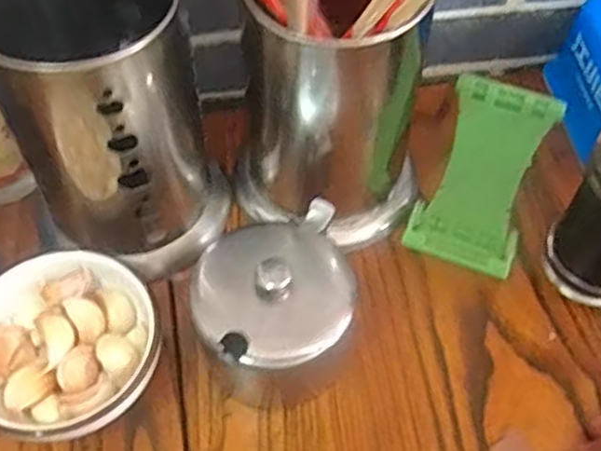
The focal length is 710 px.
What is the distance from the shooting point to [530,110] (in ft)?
1.272

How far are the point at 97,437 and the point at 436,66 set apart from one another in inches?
13.23

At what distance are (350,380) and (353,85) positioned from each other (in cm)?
16.1

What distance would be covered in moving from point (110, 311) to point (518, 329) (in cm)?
23.0

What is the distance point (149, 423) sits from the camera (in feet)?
1.244

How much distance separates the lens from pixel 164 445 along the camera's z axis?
0.372m

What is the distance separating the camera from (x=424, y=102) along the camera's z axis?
1.666 ft

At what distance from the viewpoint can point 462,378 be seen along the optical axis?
0.393 meters

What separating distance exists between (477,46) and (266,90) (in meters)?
0.208

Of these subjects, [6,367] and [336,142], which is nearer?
[6,367]

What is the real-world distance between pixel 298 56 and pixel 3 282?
19.2 centimetres

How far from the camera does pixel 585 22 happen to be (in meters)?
0.471

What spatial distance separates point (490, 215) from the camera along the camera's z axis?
42.2cm

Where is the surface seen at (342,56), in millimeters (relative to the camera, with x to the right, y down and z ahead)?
(21, -85, 356)

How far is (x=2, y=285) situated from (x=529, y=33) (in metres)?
0.384

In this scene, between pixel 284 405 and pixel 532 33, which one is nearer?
pixel 284 405

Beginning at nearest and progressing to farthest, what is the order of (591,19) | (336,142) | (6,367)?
1. (6,367)
2. (336,142)
3. (591,19)

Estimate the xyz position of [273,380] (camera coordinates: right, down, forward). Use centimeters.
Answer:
(-1.5, 8.6, 39.0)

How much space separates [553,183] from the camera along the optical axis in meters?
0.466

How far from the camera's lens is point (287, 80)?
0.364 metres

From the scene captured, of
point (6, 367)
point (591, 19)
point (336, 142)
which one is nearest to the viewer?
point (6, 367)

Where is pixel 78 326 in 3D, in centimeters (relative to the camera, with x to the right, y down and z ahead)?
(-11.5, 5.2, 37.1)

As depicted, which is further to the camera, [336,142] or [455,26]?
[455,26]
